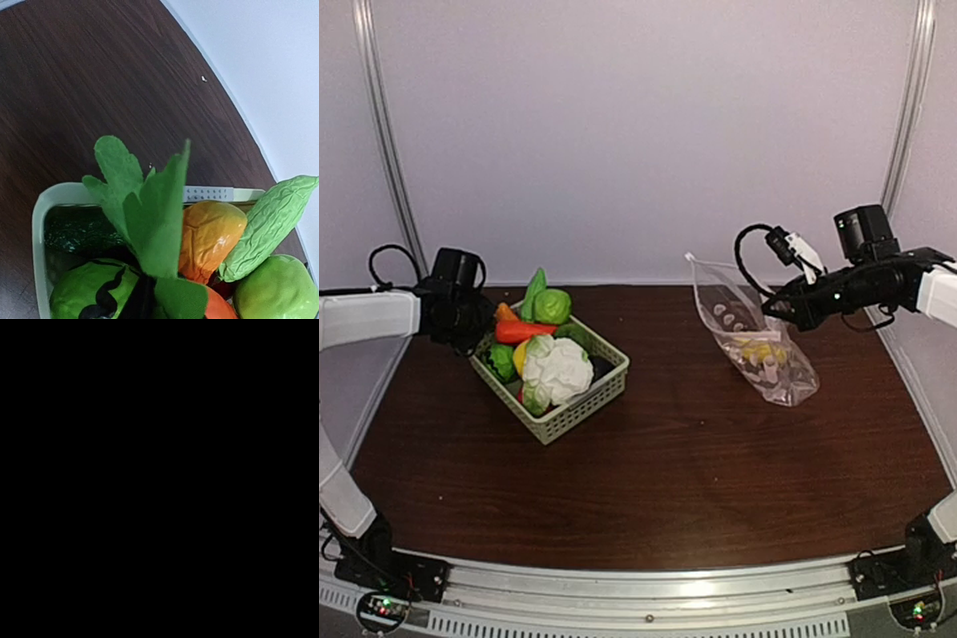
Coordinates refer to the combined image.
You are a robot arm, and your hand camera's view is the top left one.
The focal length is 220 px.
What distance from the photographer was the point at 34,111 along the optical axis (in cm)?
17.1

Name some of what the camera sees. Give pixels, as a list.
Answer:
- leaf (151, 219)

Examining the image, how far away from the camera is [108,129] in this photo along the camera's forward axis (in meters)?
0.209

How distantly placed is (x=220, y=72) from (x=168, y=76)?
127 mm

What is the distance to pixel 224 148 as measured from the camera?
30.3 centimetres

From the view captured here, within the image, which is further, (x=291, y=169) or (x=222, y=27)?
(x=291, y=169)

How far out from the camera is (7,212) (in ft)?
0.487

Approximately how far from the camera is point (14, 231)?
149 mm

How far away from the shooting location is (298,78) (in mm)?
270

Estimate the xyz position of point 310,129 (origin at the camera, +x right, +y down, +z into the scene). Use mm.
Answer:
(244, -51, 303)

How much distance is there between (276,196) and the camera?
17.0 cm

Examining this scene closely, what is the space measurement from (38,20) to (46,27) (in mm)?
14

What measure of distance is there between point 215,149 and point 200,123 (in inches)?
1.59

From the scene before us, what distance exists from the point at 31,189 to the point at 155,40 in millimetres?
225

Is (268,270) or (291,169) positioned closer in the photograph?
(268,270)

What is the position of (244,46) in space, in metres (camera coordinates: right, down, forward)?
(0.127, -0.170, 0.289)

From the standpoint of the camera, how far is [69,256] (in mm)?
157

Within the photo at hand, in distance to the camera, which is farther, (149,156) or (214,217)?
(149,156)
